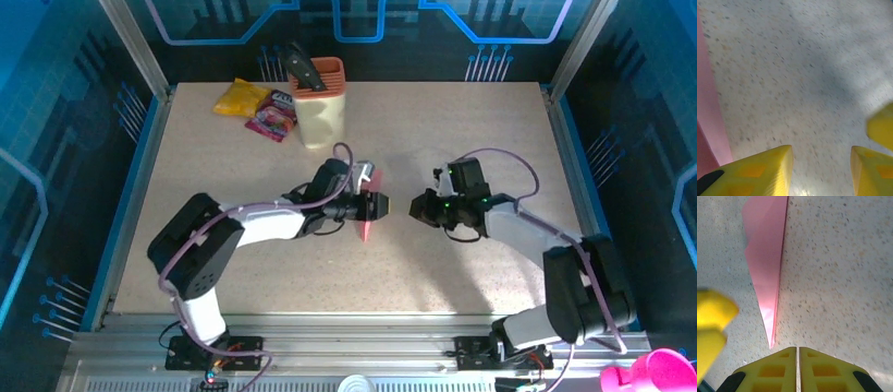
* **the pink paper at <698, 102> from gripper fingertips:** 105 mm
